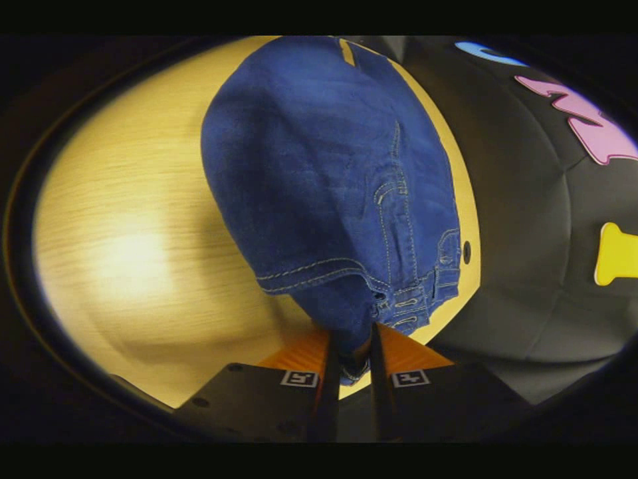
**the depth at point (258,324)? Reply in plain English.**
I'd say 0.118 m.

**What distance separates point (214,106) from the camera? Reply in plain English.**
About 0.088 m.

**Depth estimate for point (270,264), please. Reply in plain English.**
0.112 m or so.

**What depth does the camera see point (248,390) at? Reply in plain English.**
0.055 m, roughly.

**What depth would a depth sensor at the camera report for point (481,347)? Reply in plain English.**
That's 0.357 m.

**Tell me how far into the scene point (518,291) sits, measured from the camera. Reply in plain English.**
The camera is 0.294 m from point (518,291).

**Estimate how far from the lens point (507,320) is. Reply in plain English.**
0.311 m, roughly.

**how far between point (518,291) and point (481,347)
Reply in plain English.**
Straight line: 0.205 m.

